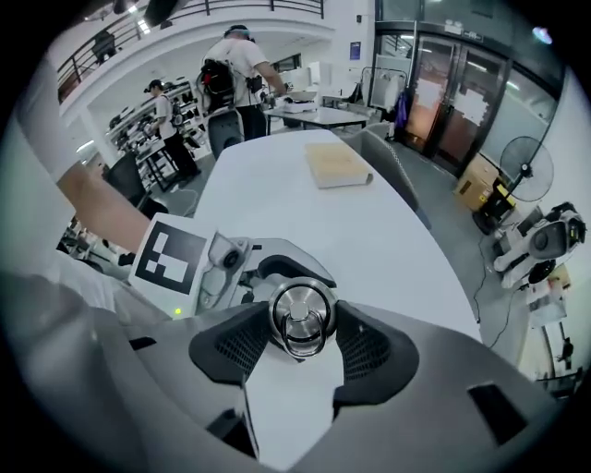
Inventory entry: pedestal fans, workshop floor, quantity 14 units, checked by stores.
I need the actual distance from pixel x=270, y=140 to the white tabletop near x=305, y=212, not the on-screen one. Use a full sentence. Taking depth into account, pixel x=270, y=140 and the white tabletop near x=305, y=212 are 0.535 metres apart.
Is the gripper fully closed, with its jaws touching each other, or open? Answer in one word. Open
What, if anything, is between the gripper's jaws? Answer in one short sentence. A round, shiny metal object with a ring on it is between the jaws.
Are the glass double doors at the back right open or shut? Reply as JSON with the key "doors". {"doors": "shut"}
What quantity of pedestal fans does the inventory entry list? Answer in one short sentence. The entry lists 14 units.
